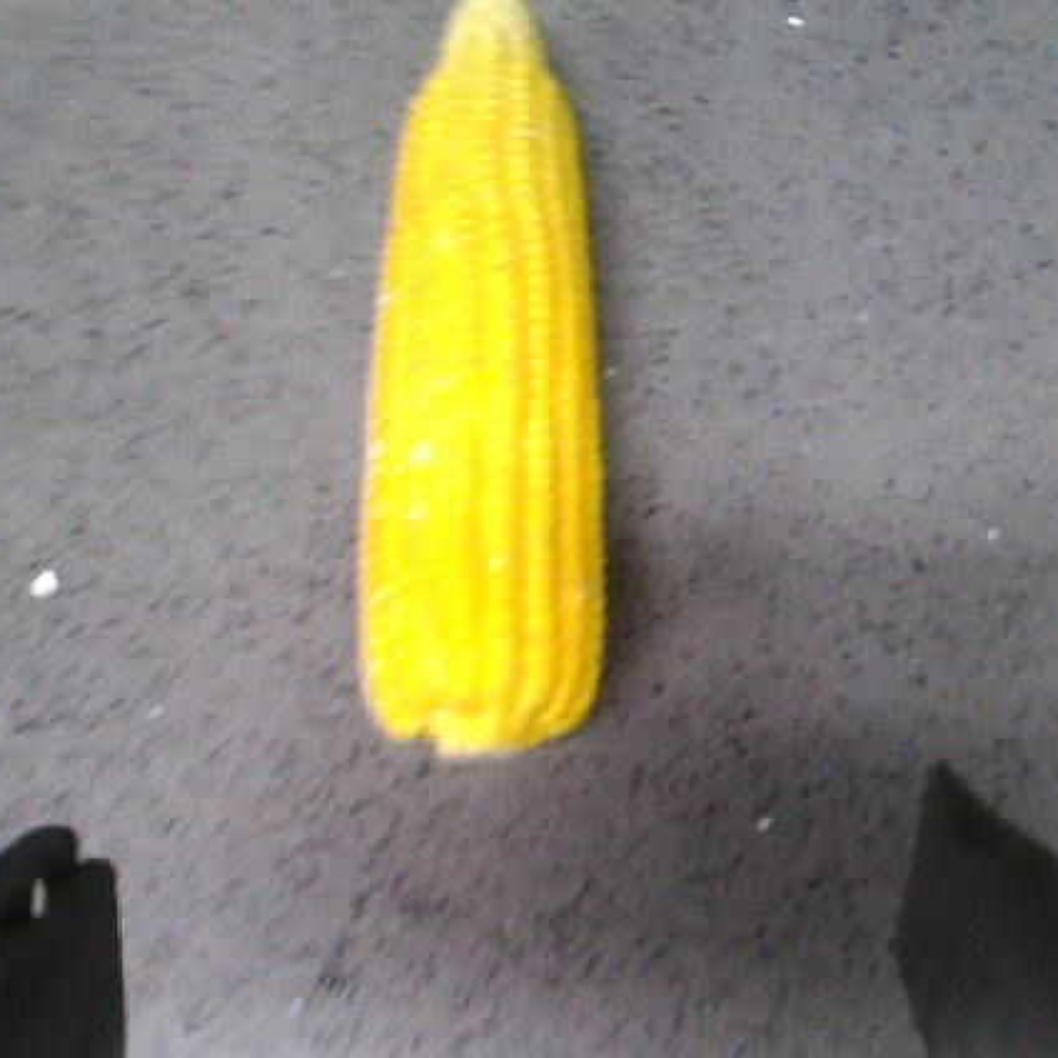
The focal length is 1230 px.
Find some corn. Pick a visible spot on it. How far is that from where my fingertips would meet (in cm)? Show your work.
Where the fingertips would meet: pixel (512, 907), depth ≈ 11.7 cm
Corn: pixel (480, 500), depth ≈ 24.9 cm
Ahead = object depth - fingertip depth = 24.9 - 11.7 = 13.2 cm
Right of the fingertips ≈ -0.3 cm
Down from the fingertips ≈ -4.6 cm
Distance = sqrt(ahead^2 + right^2 + down^2) = sqrt(13.2^2 + (-0.3)^2 + (-4.6)^2) = 14.0 cm
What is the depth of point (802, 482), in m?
0.298
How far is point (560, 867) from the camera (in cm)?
27.3
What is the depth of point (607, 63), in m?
0.331
